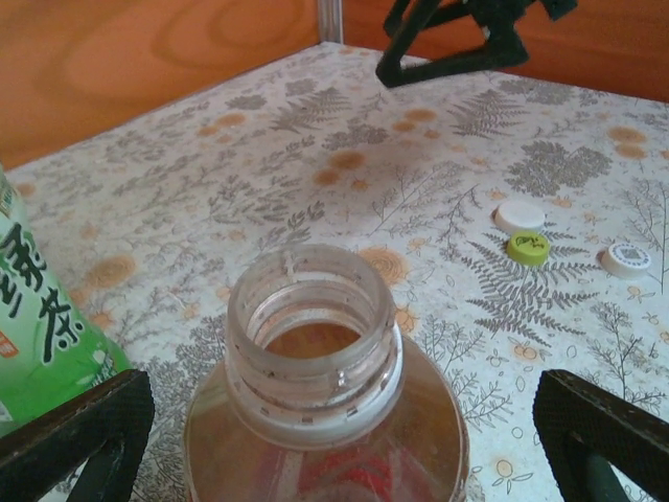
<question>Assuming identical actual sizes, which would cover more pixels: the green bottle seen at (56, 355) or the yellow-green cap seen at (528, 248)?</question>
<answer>the green bottle</answer>
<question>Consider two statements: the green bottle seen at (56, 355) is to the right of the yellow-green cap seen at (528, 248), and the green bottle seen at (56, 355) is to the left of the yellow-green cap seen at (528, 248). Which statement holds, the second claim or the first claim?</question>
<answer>the second claim</answer>
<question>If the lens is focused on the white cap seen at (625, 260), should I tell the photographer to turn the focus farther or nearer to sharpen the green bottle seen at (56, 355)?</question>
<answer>nearer</answer>
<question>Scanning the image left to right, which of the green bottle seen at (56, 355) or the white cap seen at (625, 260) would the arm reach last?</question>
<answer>the white cap</answer>
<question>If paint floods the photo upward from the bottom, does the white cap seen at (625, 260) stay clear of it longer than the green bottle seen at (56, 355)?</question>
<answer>yes</answer>
